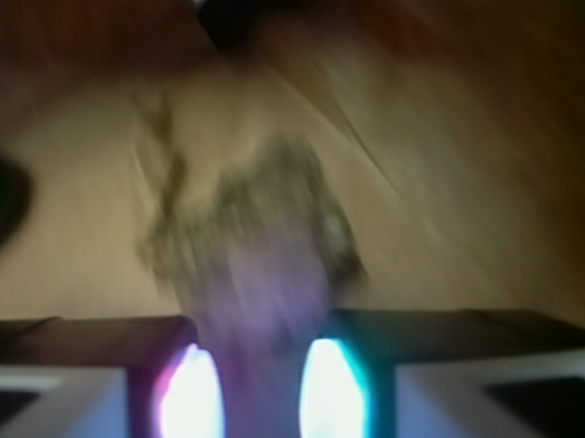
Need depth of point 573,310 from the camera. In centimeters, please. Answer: 9.1 cm.
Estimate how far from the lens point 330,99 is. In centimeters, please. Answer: 9.9 cm.
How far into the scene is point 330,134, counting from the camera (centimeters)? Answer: 9.9 cm.
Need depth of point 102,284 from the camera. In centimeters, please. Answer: 7.9 cm.
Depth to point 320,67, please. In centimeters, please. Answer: 9.8 cm.
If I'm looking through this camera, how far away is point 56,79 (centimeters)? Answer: 8.4 cm.
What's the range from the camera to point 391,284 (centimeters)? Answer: 9.0 cm.
